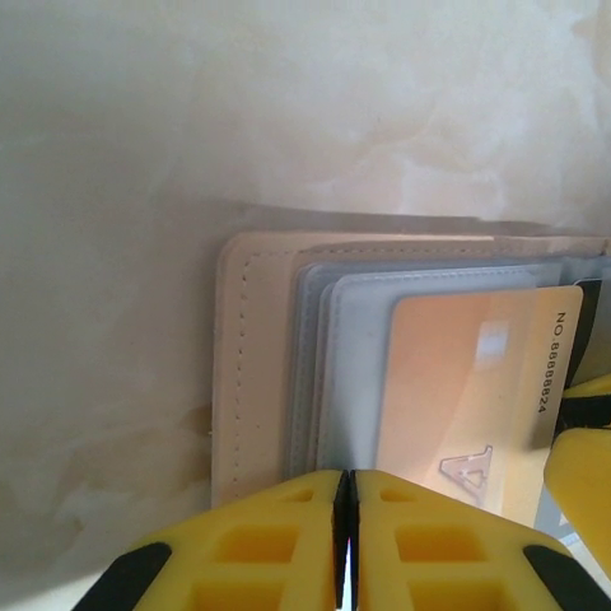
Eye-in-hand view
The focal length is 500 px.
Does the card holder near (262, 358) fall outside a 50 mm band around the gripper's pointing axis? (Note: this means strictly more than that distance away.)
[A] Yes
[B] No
[B] No
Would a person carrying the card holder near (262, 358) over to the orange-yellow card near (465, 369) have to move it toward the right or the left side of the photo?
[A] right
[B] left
[A] right
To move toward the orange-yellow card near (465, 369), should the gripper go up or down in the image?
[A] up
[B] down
[A] up
